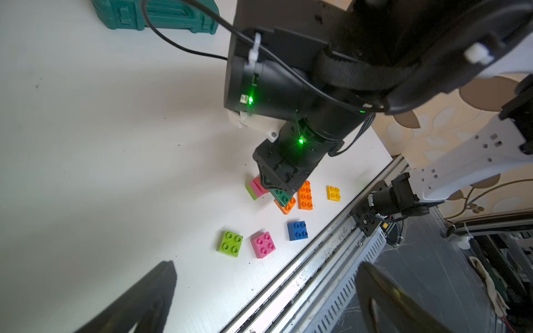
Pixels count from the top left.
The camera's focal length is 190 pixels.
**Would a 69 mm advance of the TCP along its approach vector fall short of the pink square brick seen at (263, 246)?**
Yep

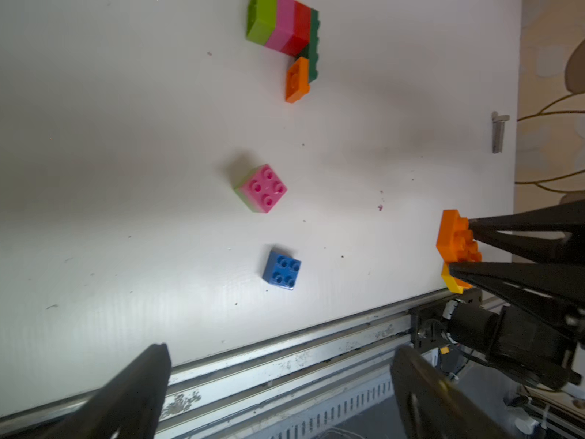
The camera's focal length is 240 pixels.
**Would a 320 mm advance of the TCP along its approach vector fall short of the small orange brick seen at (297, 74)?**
Nope

